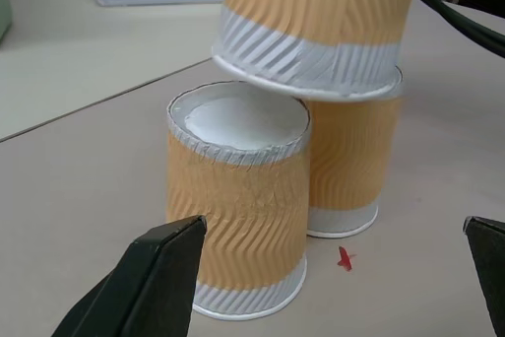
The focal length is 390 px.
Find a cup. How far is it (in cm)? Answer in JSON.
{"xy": [237, 134], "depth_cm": 14.4}
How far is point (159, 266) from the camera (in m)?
0.071
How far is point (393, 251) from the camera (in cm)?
23.3
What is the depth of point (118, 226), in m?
0.218
